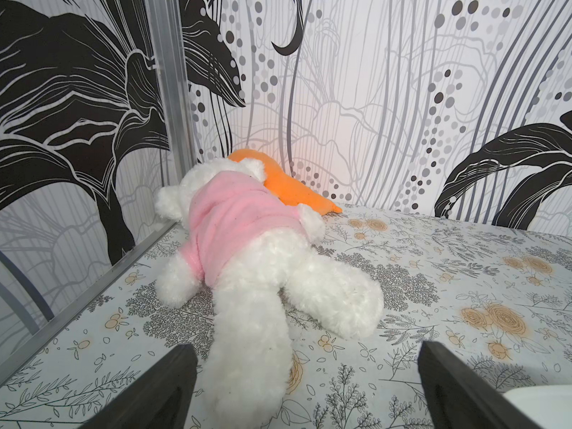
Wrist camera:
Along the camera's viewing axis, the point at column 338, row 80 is 41 centimetres out.
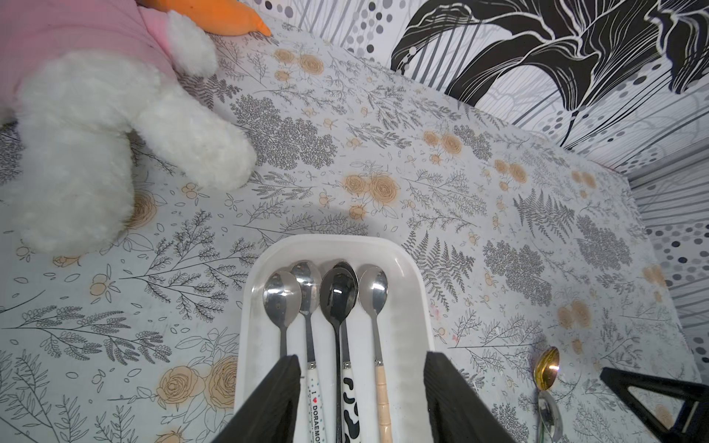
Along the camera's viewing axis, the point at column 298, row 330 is 25 centimetres out.
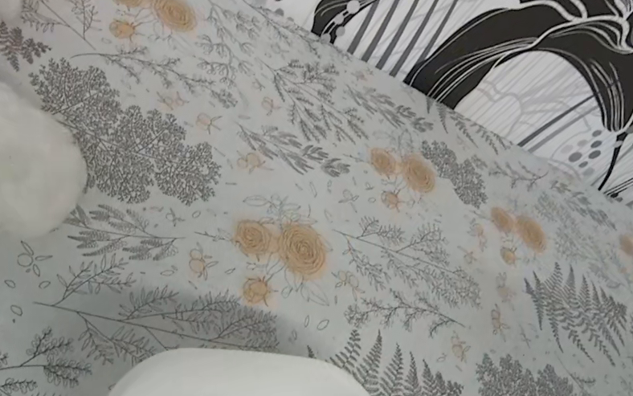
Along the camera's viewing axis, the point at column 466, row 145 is 60 centimetres out.
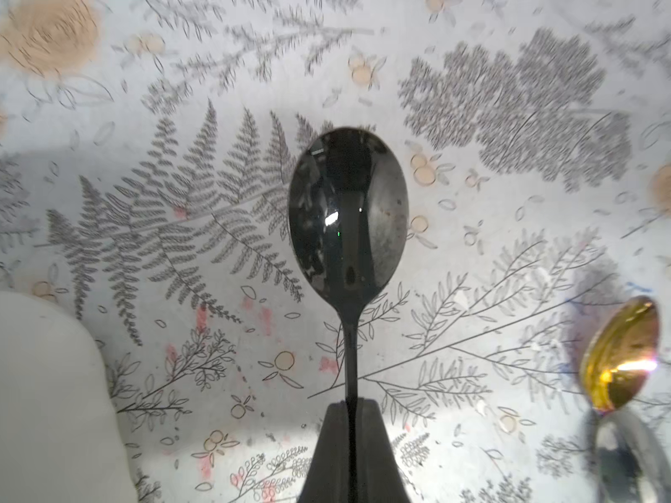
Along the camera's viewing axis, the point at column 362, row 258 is 9 centimetres out.
